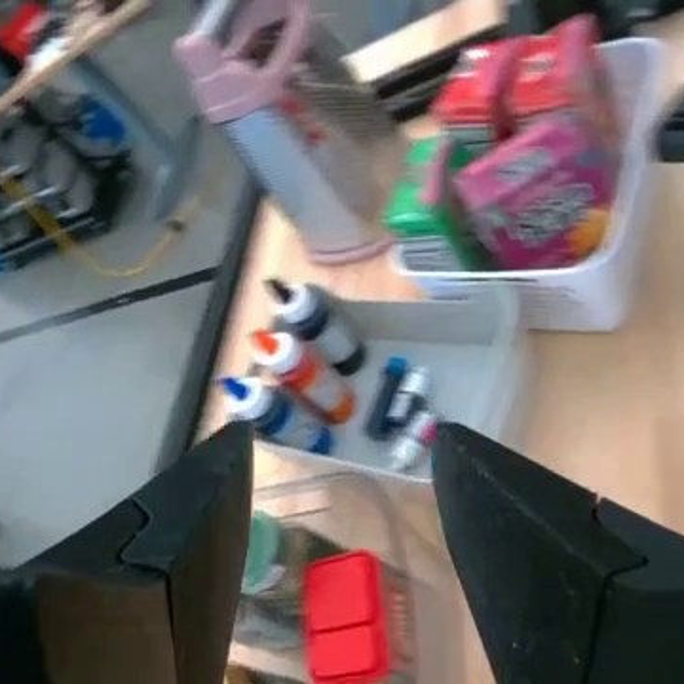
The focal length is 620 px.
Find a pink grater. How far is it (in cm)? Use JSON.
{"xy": [320, 143], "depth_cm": 52.2}
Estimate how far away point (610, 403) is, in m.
0.387
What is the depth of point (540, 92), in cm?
38.8
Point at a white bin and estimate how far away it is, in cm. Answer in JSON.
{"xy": [578, 297], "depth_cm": 38.1}
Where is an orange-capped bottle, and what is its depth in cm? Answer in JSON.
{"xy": [299, 369], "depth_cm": 45.3}
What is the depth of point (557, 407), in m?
0.406
